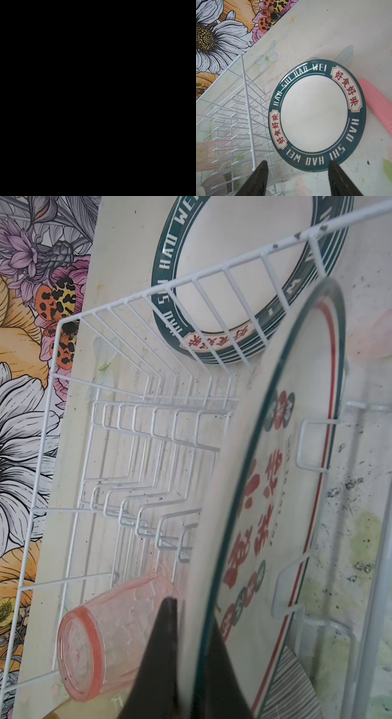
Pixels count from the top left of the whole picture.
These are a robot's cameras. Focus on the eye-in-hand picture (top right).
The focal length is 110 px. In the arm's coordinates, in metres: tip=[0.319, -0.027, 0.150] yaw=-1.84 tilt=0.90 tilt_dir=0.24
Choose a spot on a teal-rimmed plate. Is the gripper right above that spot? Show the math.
Teal-rimmed plate: at (317, 115)
Where the gripper would land: (331, 152)
Offset right in the picture ≈ -0.026 m
Offset up in the picture ≈ 0.063 m
Picture right, in the arm's axes = (cos(yaw), sin(yaw)) = (cos(-1.84), sin(-1.84)) = (-0.266, -0.964)
Picture up, in the arm's axes = (-sin(yaw), cos(yaw)) = (0.964, -0.266)
Move = offset right × picture right + offset up × picture up = -0.026 × (-0.266, -0.964) + 0.063 × (0.964, -0.266) = (0.068, 0.008) m
New position = tip + move = (0.319, -0.027) + (0.068, 0.008) = (0.387, -0.019) m
Distance to move = √(0.068² + 0.008²) = 0.068 m
Lined up (within 0.02 m)? 0.068 ≥ 0.02, so no
